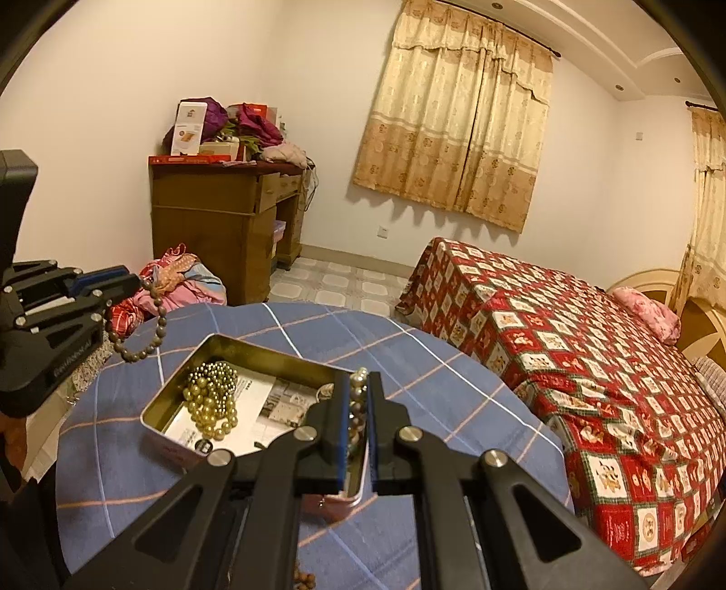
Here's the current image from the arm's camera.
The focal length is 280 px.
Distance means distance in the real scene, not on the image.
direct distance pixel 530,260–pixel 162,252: 2.89 metres
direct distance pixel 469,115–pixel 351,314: 2.15 metres
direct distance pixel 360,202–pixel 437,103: 1.07 metres
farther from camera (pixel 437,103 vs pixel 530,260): pixel 530,260
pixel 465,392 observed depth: 0.36 metres
